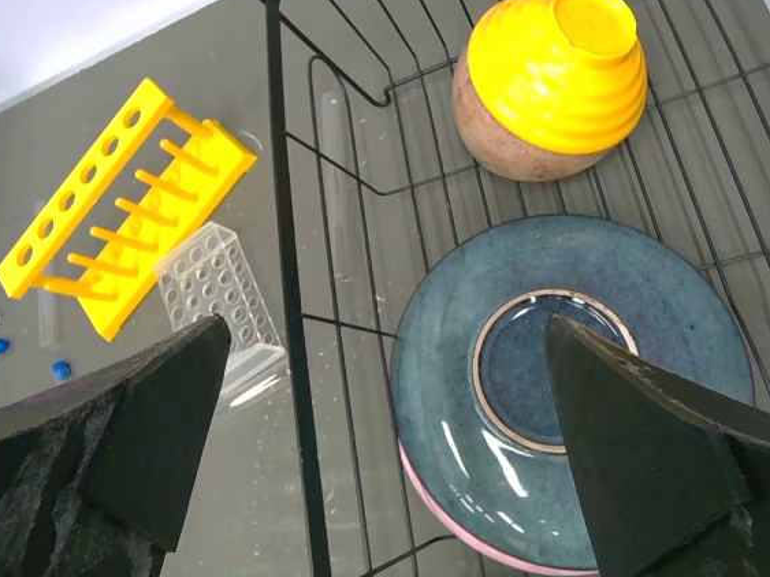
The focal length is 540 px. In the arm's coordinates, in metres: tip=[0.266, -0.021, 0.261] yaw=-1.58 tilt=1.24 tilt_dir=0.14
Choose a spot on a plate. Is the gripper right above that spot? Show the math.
Plate: at (486, 461)
Spot straight below the gripper: (514, 384)
Error right in the image ~ -0.020 m
Error up in the image ~ -0.041 m
Image right, in the arm's axes = (cos(yaw), sin(yaw)) = (cos(-1.58), sin(-1.58)) = (-0.009, -1.000)
Image up, in the arm's axes = (-sin(yaw), cos(yaw)) = (1.000, -0.009)
Move = error right * image right + error up * image up = -0.020 * (-0.009, -1.000) + (-0.041) * (1.000, -0.009) = (-0.041, 0.020) m
Target = tip + move = (0.266, -0.021) + (-0.041, 0.020) = (0.225, -0.001) m
Length of the move = sqrt((-0.041)**2 + 0.020**2) = 0.046 m
Lined up (within 0.02 m)? 0.046 >= 0.02, so no
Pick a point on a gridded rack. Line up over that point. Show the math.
Gridded rack: at (722, 172)
Spot straight below the gripper: (514, 384)
Error right in the image ~ 0.136 m
Error up in the image ~ 0.134 m
Image right, in the arm's axes = (cos(yaw), sin(yaw)) = (cos(-1.58), sin(-1.58)) = (-0.009, -1.000)
Image up, in the arm's axes = (-sin(yaw), cos(yaw)) = (1.000, -0.009)
Move = error right * image right + error up * image up = 0.136 * (-0.009, -1.000) + 0.134 * (1.000, -0.009) = (0.133, -0.137) m
Target = tip + move = (0.266, -0.021) + (0.133, -0.137) = (0.399, -0.158) m
Length of the move = sqrt(0.133**2 + (-0.137)**2) = 0.191 m
Lined up already (within 0.02 m)? 0.191 >= 0.02, so no
